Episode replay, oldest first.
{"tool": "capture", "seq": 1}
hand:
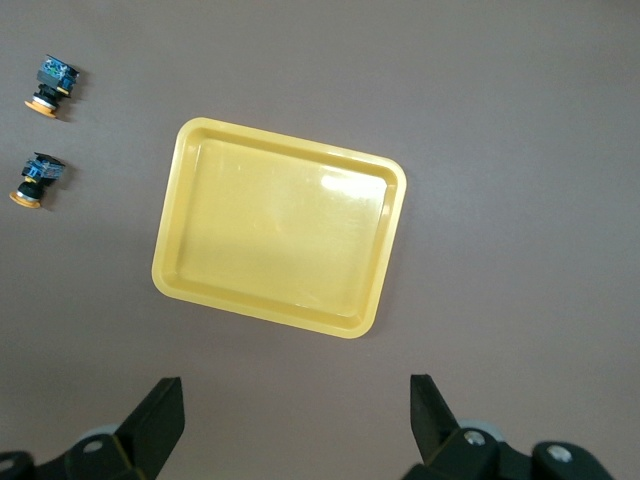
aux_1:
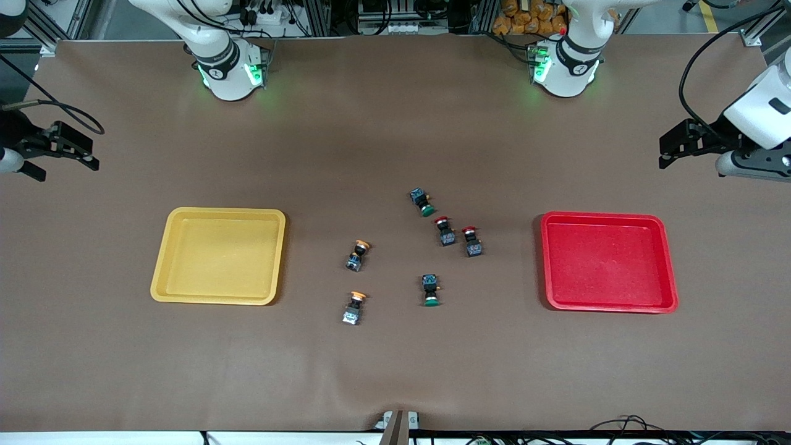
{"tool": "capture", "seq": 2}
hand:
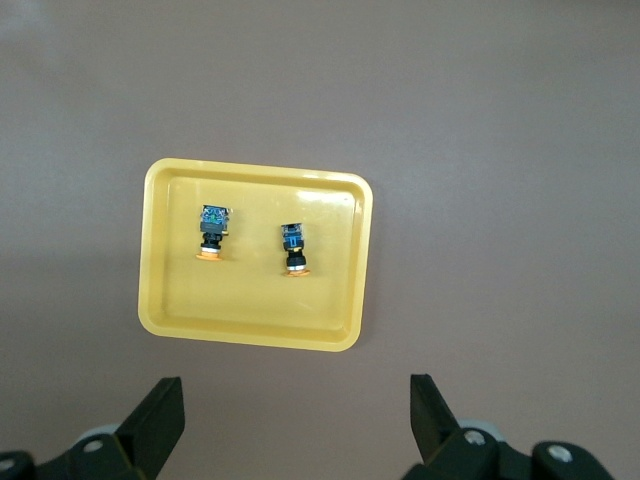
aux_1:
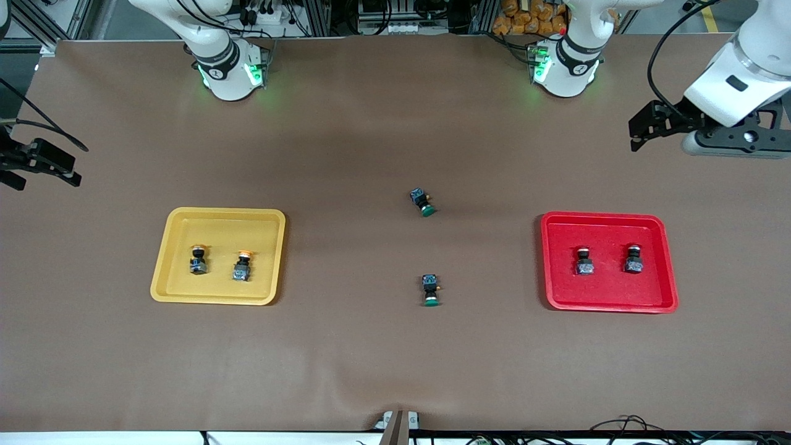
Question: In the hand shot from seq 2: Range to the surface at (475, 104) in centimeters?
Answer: 57.0 cm

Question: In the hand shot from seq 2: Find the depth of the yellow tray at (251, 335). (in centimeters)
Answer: 57.8 cm

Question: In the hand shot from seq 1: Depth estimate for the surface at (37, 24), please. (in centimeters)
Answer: 56.9 cm

